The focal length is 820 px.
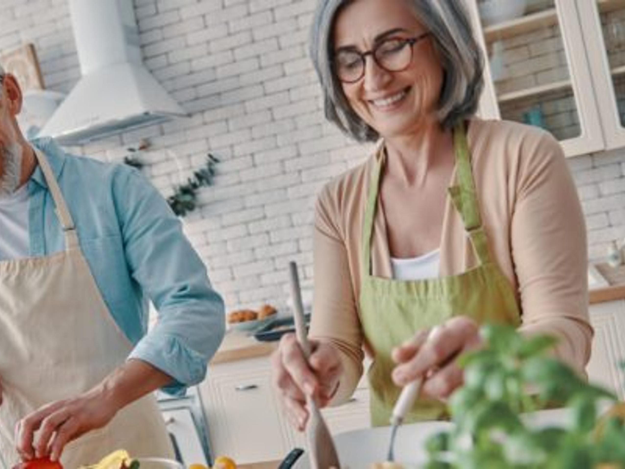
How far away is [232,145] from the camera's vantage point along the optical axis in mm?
3850

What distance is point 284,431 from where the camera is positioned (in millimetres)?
3197

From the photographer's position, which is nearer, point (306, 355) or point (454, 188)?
point (306, 355)

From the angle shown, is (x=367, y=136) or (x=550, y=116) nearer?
(x=367, y=136)

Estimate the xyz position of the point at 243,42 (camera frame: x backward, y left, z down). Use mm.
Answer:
(-3786, 320, -891)

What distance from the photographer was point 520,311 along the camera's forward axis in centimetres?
142

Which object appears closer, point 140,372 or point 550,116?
point 140,372

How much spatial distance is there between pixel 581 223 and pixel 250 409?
83.5 inches

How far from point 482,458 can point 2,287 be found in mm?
1434

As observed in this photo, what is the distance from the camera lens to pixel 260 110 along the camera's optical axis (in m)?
3.80

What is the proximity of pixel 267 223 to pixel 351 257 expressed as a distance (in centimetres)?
232

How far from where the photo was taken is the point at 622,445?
1.31 ft

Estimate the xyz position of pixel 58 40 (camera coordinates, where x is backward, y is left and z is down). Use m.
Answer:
(-4.00, 1.26, -0.97)

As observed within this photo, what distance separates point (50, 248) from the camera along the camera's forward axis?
1671 millimetres

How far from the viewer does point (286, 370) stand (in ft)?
3.86

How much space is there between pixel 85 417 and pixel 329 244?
1.79 ft

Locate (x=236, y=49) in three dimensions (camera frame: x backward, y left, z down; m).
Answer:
(-3.80, 0.36, -0.86)

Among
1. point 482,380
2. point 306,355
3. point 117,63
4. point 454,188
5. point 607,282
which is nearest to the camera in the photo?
point 482,380

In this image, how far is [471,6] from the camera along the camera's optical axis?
128 inches

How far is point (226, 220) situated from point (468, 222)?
2579 millimetres

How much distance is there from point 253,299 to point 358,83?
2543mm

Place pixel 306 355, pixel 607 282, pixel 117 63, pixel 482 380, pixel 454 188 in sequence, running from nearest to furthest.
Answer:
1. pixel 482 380
2. pixel 306 355
3. pixel 454 188
4. pixel 607 282
5. pixel 117 63

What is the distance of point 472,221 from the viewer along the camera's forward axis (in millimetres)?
1394
